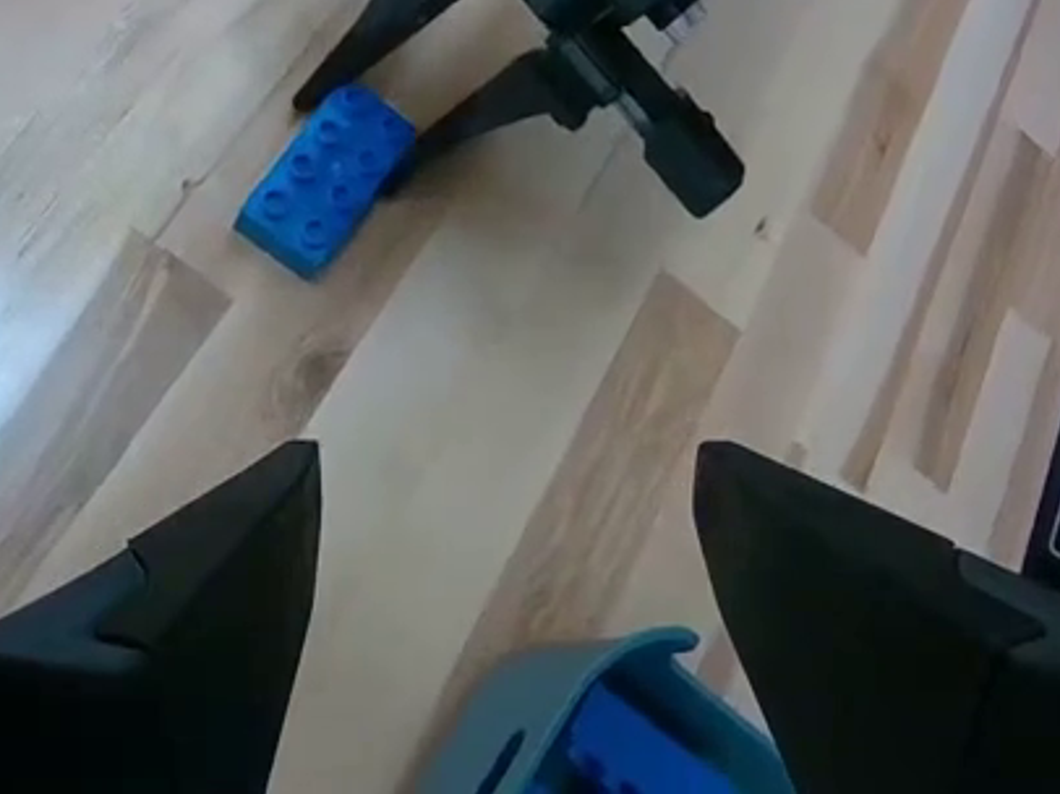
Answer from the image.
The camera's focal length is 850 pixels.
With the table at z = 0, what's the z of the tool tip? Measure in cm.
18.0 cm.

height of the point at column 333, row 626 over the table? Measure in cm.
0.0 cm.

